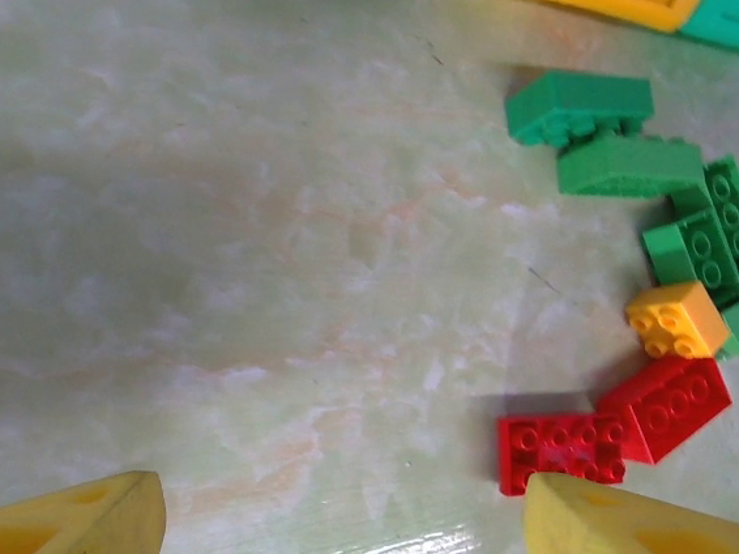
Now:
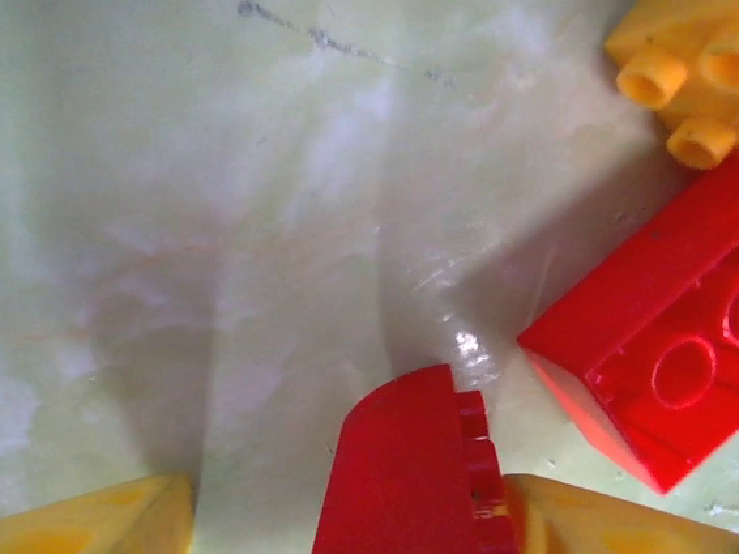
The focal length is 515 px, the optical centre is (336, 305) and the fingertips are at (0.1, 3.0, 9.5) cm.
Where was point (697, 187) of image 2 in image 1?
[655, 362]
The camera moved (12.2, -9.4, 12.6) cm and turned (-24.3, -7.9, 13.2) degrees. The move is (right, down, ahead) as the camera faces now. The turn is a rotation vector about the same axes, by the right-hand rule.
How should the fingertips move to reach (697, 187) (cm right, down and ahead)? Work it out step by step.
In image 1: (655, 362)
Lens distortion: small
Without the rotation = (655, 362) rotated by (24.3, 7.9, -13.2) degrees = (774, 32)
Shift in y = 32 − 187 = -155 px
Pixels from centre = 32 − 305 = -273 px
Depth = (focal length × move down − pixels from centre × move ahead) ÷ shift = (515 × (-9.4) − (-273) × 12.6) ÷ (-155) = (-4841 − (-3439.8)) ÷ (-155) = -1401.2 ÷ (-155) = 9.0 cm
Right of the camera = (x − centre x) × depth ÷ focal length = (697 − 336) × 9.0 ÷ 515 = 6.3 cm
Down from the camera = (y − centre y) × depth ÷ focal length = (187 − 305) × 9.0 ÷ 515 = -2.1 cm
From the fingertips = (right, down, depth) − fingertips = (6.3, -2.1, 9.0) − (0.1, 3.0, 9.5) = (6.2, -5.1, -0.5) cm
Between the fingers? no
